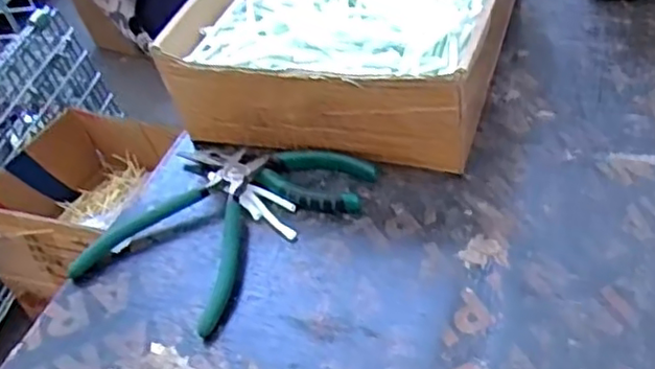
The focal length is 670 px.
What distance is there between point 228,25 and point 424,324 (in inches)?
11.86

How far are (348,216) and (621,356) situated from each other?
0.208 m

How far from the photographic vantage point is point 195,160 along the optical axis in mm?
546

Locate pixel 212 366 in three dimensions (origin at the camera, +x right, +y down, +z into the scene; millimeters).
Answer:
(-68, 111, 416)

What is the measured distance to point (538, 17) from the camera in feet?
2.133

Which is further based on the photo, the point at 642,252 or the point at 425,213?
the point at 425,213

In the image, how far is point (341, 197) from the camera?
485 millimetres

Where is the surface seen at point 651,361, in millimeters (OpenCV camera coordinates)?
(187, 102, 363)

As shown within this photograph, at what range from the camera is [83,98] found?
130.9cm

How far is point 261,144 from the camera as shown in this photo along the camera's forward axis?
546 millimetres

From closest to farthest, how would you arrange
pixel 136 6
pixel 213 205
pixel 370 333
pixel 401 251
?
pixel 370 333 < pixel 401 251 < pixel 213 205 < pixel 136 6

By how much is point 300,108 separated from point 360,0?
0.132 metres

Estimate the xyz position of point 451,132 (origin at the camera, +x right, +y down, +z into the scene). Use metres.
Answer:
(0.089, -0.037, 0.468)

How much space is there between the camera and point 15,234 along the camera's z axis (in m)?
0.978

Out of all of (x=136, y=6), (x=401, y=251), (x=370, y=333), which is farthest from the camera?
(x=136, y=6)

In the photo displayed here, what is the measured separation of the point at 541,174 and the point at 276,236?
7.96 inches

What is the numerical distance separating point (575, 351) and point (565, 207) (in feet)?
0.382

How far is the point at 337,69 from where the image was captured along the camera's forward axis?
1.560 ft

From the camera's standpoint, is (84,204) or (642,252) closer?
(642,252)

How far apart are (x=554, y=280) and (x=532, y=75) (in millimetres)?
230

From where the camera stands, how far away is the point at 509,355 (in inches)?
15.13

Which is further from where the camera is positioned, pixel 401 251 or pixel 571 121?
pixel 571 121

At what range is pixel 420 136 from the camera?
0.481 meters
